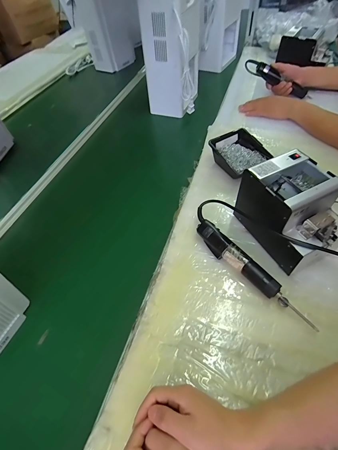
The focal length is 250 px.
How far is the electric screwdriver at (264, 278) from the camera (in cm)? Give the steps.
Edges: (197, 225), (317, 331)
Actual size across the view ≈ 30.3 cm
Size in the image = √((317 - 197)² + (331 - 225)²) = 160 px
Distance = focal length · actual size / size in the image = 250 · 30.3 / 160 = 47.3 cm
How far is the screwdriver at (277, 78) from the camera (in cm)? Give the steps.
Edges: (254, 63), (304, 96)
Actual size across the view ≈ 21.4 cm
Size in the image = √((304 - 254)² + (96 - 63)²) = 60 px
Distance = focal length · actual size / size in the image = 250 · 21.4 / 60 = 89.2 cm
